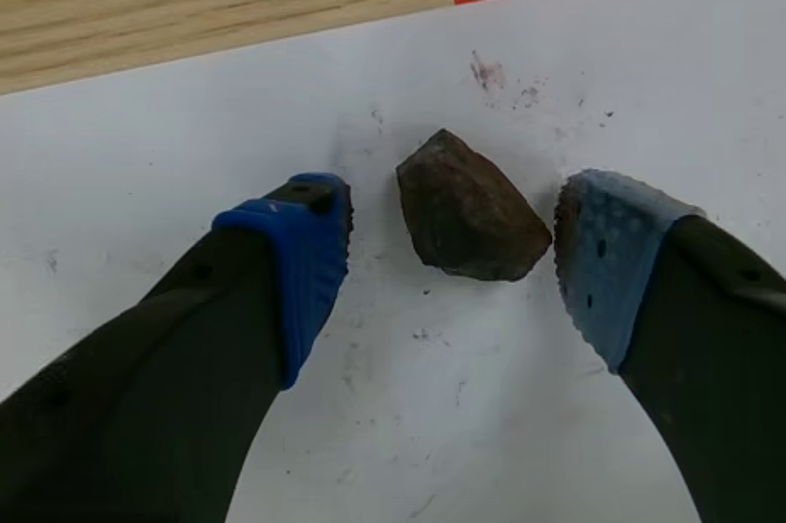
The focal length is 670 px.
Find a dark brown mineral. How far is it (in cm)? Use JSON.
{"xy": [470, 209], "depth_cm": 10.3}
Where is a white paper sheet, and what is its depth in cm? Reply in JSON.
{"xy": [729, 58], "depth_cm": 11.3}
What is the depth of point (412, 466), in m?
0.136
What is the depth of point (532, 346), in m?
0.128
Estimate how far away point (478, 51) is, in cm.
11.1
